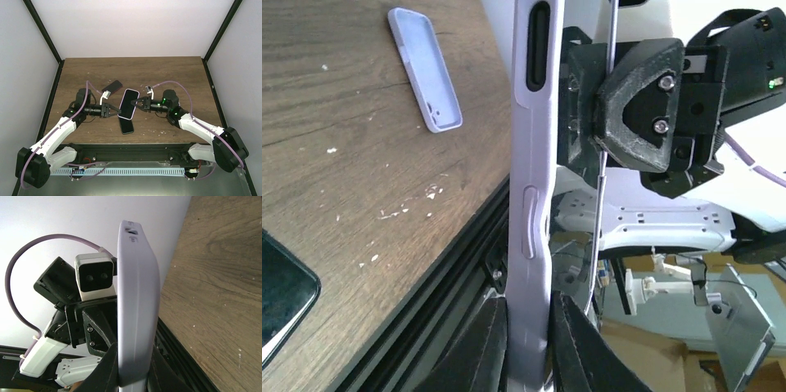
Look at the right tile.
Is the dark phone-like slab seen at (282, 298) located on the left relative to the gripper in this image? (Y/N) Y
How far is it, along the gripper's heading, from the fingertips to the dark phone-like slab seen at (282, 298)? 9.6 cm
